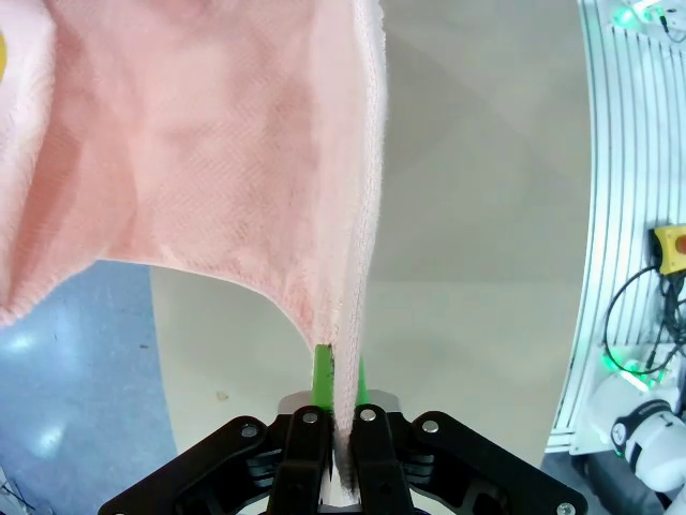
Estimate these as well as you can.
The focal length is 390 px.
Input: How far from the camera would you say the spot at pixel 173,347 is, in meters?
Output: Approximately 0.531 m.
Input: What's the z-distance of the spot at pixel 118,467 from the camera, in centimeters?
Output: It's about 172.5 cm away.
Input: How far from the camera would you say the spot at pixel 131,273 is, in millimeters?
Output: Roughly 1480 mm from the viewpoint.
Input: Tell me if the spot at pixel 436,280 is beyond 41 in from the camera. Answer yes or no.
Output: No
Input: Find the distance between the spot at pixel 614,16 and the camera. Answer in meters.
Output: I'd estimate 0.476 m.
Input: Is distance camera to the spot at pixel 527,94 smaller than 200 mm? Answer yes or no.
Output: No
